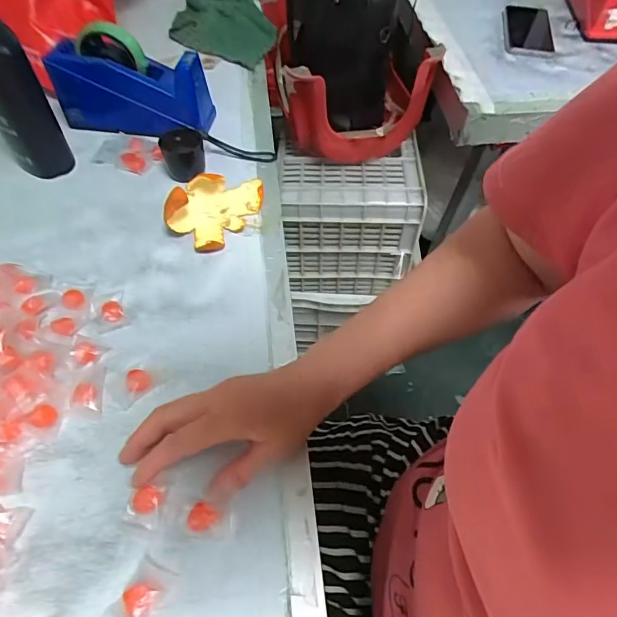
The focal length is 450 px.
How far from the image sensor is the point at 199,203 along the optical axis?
53.8 cm

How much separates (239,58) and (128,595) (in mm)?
790

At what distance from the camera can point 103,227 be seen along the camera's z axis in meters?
0.55

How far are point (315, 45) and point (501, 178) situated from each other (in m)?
0.56

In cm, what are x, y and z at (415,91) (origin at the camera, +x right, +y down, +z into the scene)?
(16.8, -33.8, 71.0)

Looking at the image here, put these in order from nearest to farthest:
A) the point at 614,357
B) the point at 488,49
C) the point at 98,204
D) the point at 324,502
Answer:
1. the point at 614,357
2. the point at 324,502
3. the point at 98,204
4. the point at 488,49

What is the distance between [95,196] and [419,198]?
51.4 cm

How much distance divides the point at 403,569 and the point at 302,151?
73.1 centimetres

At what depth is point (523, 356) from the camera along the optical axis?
20.1 cm

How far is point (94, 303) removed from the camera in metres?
0.47

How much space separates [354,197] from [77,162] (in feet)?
1.43

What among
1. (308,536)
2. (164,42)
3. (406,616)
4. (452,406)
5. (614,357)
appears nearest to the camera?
(614,357)

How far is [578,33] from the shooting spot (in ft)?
2.60

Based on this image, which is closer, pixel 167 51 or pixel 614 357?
pixel 614 357

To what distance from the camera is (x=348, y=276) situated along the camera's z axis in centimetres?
95.0

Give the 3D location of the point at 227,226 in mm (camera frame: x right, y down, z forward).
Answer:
(-96, -98, 540)

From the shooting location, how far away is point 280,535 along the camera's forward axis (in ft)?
1.14

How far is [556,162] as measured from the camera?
0.25 m

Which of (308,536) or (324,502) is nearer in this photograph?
(308,536)

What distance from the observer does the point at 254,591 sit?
0.33m

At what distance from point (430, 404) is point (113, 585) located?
890 mm

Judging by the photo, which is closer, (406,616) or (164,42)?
(406,616)

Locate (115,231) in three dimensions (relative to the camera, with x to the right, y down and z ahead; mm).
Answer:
(-228, -91, 539)
